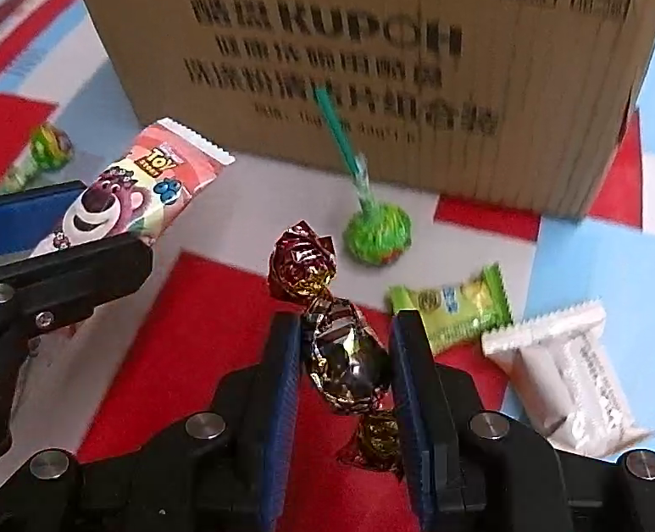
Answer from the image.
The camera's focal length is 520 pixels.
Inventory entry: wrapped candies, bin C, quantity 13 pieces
Which of the box located at <371, 9> and the surface at <336, 103> is the camera farther from? Tell me briefly. Answer: Farther: the surface at <336, 103>
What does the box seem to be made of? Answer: It seems to be made of brown cardboard.
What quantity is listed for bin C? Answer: 13 pieces
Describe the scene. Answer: A robot gripper has its jaws around a shiny wrapped candy above a red, white and blue patterned surface. A green lollipop and several small wrapped packets lie nearby, one of them with a cartoon bear on it. A brown cardboard box with dark printing stands behind them.
what depth is the surface at <372, 320> at
Tell me briefly. Answer: Approximately 20.4 centimeters.
how far is it the box located at <371, 9> to the surface at <469, 414>
Tell me briefly. Answer: Straight line: 12.5 centimeters.
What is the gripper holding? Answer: It has a shiny, twist-wrapped candy between its jaws.
